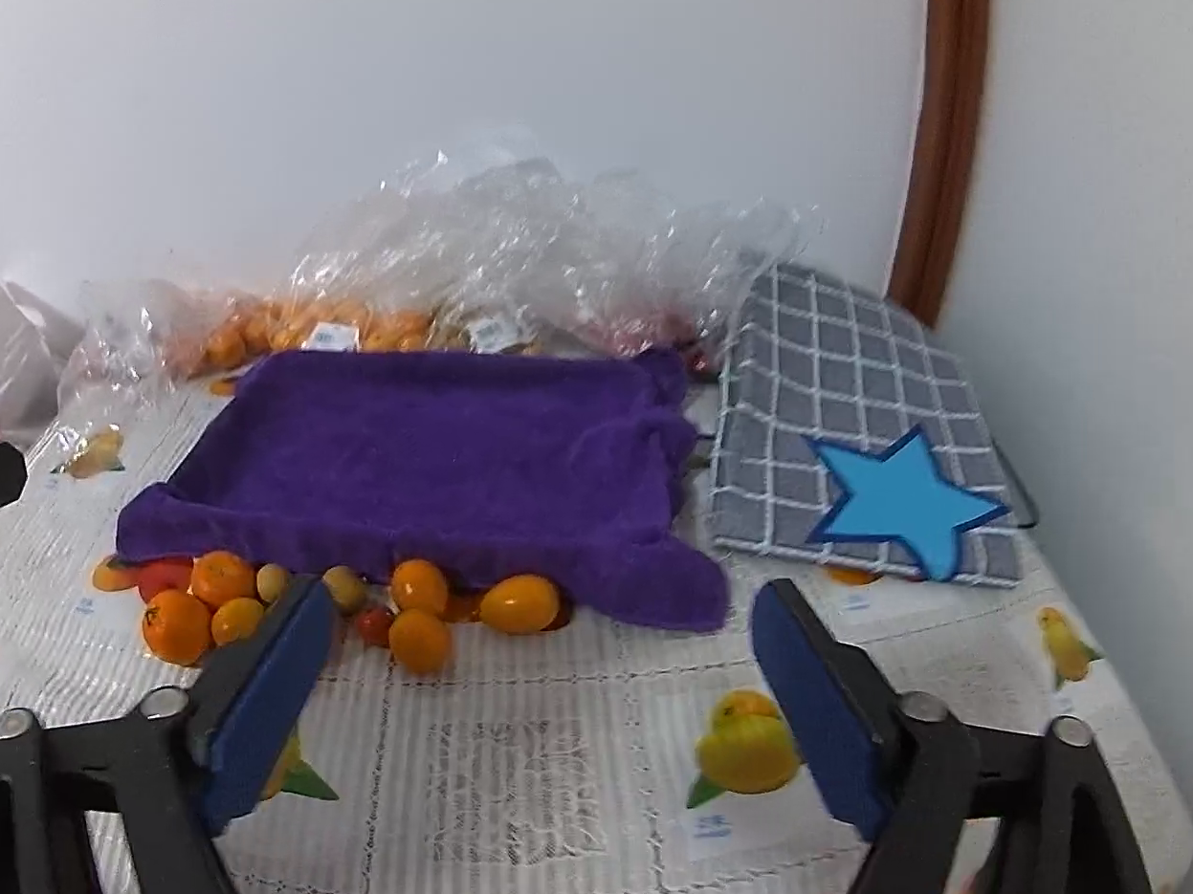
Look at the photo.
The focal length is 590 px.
How wide is the glossy oval orange-yellow fruit near (523,603), so I know how far to open the claw? (Unit: centimetres) Just the number.
4
what is distance of the glossy oval orange-yellow fruit near (523,603) to the camera
(Unit: centimetres) Just the number.
30
Camera distance of the fluffy purple towel near (492,469)? (Unit: centimetres) Just the number.
41
Quick check: how far is the blue star near (895,496) from the fluffy purple towel near (492,469)? (Unit: centimetres) Just the number.
29
